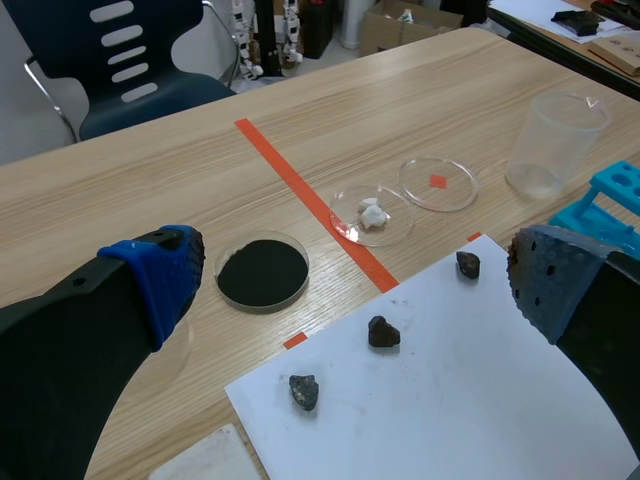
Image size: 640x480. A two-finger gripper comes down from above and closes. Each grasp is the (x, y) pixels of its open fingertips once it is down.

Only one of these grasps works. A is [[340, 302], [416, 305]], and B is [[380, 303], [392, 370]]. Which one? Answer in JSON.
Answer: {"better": "B", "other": "misses"}

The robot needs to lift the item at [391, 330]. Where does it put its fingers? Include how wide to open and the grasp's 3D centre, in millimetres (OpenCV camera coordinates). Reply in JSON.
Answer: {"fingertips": [[355, 326], [411, 344]], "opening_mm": 48, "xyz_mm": [50, 74, 328]}

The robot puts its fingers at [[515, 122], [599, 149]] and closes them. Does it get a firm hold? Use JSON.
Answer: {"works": true}

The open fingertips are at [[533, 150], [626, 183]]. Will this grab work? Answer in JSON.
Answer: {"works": false, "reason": "slips"}

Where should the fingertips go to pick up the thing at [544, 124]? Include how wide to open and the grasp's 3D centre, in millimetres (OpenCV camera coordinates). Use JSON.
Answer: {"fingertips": [[516, 117], [602, 147]], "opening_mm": 90, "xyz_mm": [252, -125, 420]}

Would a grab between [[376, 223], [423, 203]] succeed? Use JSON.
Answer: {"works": false, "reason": "finger_hits_object"}

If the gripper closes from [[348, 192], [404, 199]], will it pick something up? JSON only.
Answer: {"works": false, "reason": "misses"}

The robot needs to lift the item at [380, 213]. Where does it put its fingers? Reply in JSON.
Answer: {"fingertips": [[349, 218], [392, 213]]}

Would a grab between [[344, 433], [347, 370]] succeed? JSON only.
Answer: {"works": false, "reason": "misses"}

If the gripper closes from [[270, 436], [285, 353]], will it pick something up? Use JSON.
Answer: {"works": false, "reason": "slips"}

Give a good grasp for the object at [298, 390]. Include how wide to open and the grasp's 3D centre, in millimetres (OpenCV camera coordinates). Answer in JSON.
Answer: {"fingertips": [[275, 397], [331, 393]], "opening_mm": 42, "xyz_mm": [-15, 112, 294]}

